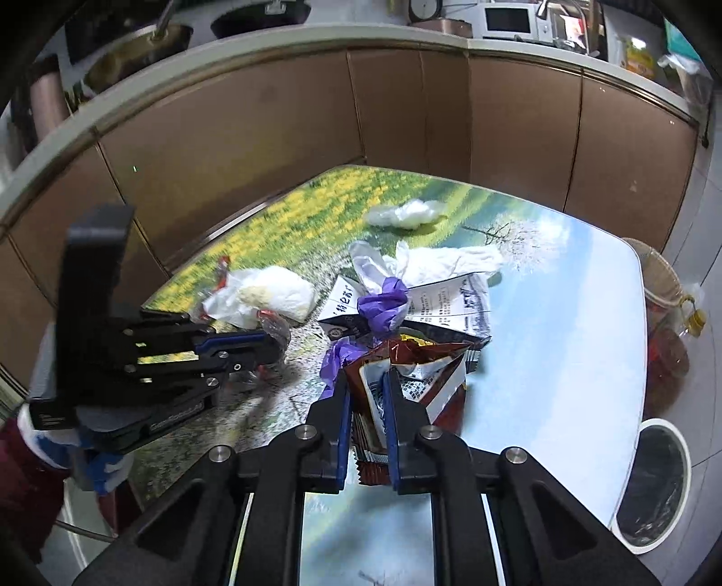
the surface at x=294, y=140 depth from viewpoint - 51.6 centimeters
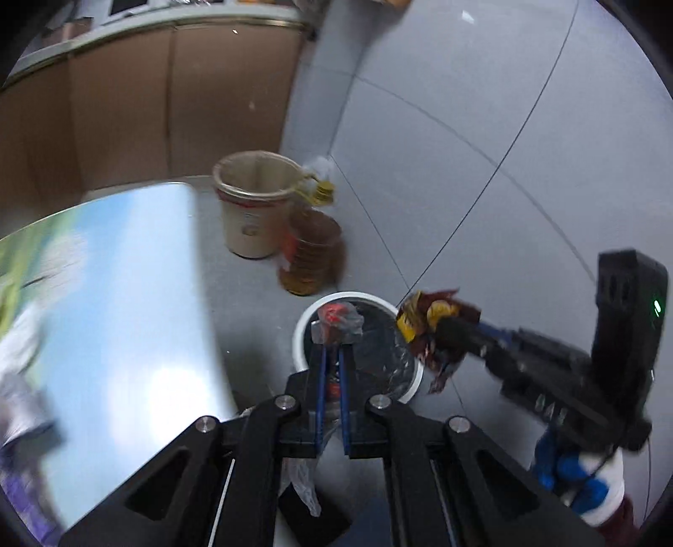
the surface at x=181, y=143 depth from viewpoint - 74.7 centimeters
